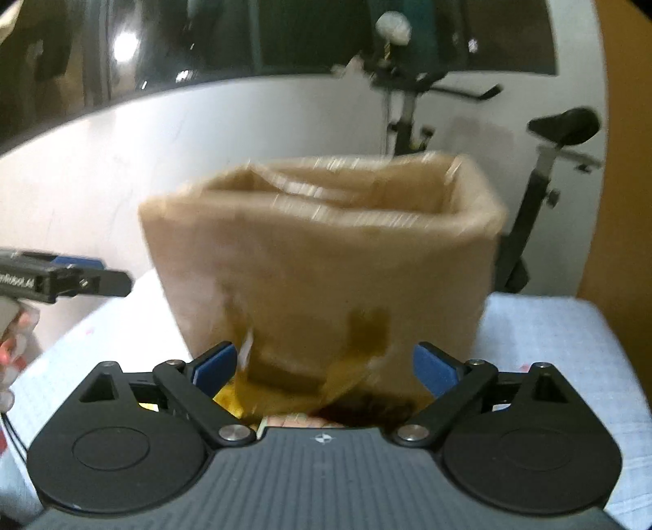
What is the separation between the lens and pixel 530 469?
3.7 centimetres

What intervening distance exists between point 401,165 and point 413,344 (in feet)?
0.71

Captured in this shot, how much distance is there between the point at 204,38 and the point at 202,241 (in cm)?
136.9

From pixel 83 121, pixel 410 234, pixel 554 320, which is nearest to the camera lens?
pixel 410 234

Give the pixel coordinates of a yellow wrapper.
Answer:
(230, 398)

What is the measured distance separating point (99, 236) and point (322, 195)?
1084 mm

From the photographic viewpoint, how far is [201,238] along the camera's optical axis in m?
0.21

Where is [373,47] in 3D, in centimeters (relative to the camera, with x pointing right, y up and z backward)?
(29.7, 126.8, -138.8)

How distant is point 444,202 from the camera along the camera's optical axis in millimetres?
314

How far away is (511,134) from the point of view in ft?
3.05

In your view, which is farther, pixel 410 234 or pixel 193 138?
pixel 193 138

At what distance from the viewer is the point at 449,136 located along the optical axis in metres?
1.20

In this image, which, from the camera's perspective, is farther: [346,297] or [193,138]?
[193,138]

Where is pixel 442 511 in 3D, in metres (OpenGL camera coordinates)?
(0.019, -0.038, -0.034)

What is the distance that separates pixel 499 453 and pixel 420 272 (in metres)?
0.12

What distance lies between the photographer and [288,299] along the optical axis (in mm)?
205

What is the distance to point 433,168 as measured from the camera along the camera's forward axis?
0.31 meters

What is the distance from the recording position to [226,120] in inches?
43.25
